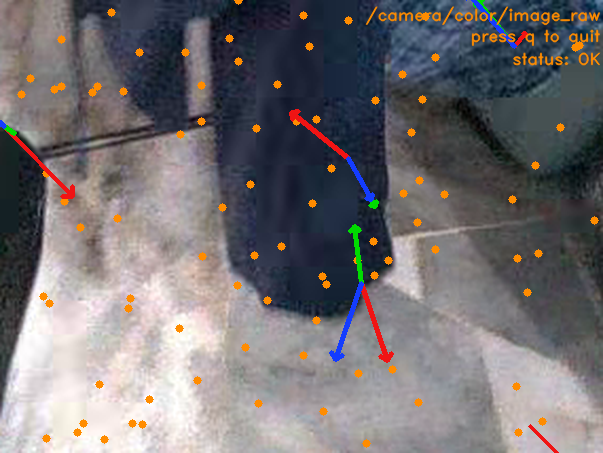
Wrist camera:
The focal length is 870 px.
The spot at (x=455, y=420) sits 95 cm from the camera.
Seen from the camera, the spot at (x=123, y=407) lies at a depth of 88 cm.
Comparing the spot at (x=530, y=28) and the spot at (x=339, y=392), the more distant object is the spot at (x=339, y=392).
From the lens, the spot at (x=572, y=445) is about 96 cm away.
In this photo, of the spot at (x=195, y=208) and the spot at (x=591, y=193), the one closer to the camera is the spot at (x=591, y=193).
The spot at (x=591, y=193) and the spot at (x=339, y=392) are 86 cm apart.
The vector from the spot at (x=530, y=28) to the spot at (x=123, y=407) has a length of 56 cm.
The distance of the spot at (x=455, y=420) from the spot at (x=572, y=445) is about 13 cm.
